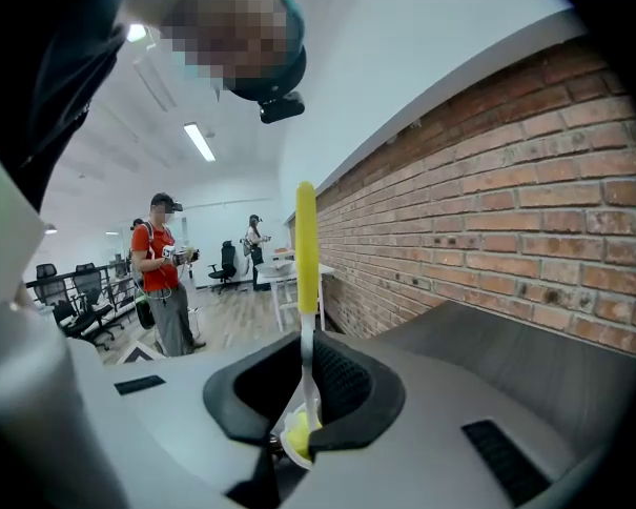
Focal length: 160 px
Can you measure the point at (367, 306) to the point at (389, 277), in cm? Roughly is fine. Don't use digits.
thirty-two centimetres
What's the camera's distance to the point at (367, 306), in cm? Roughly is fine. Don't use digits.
one hundred one centimetres
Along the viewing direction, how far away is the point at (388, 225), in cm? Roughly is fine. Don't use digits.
seventy-five centimetres
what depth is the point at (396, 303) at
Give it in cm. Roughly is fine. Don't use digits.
seventy-five centimetres
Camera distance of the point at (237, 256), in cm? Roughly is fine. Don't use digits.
three hundred forty-eight centimetres
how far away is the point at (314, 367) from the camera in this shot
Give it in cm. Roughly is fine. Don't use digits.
ten centimetres
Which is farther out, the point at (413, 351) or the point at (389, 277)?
the point at (389, 277)
